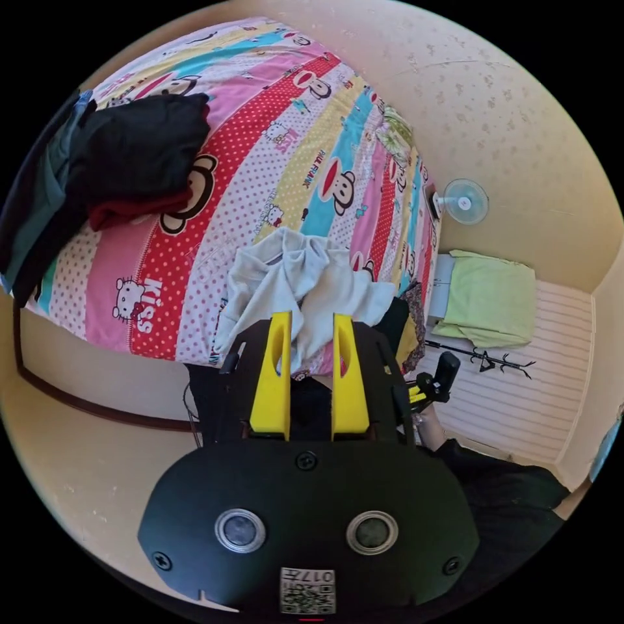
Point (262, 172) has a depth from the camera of 37.7 cm.
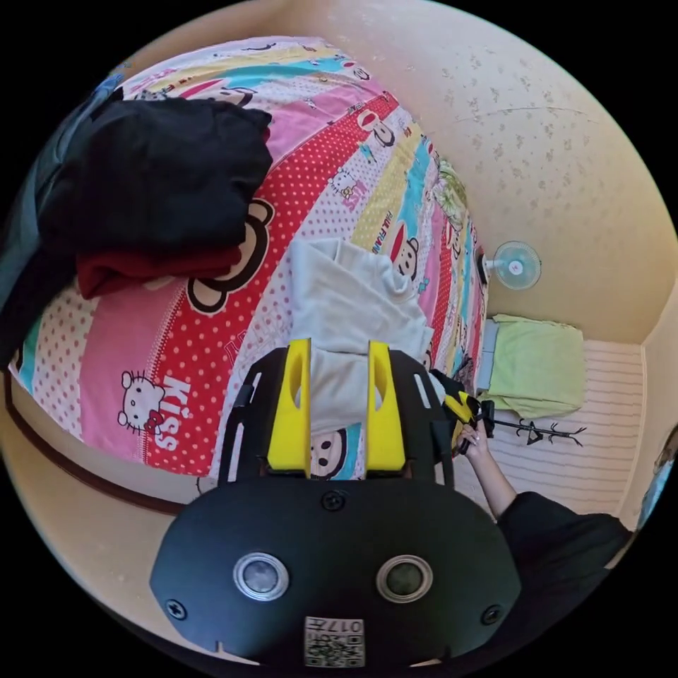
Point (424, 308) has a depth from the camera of 66.1 cm.
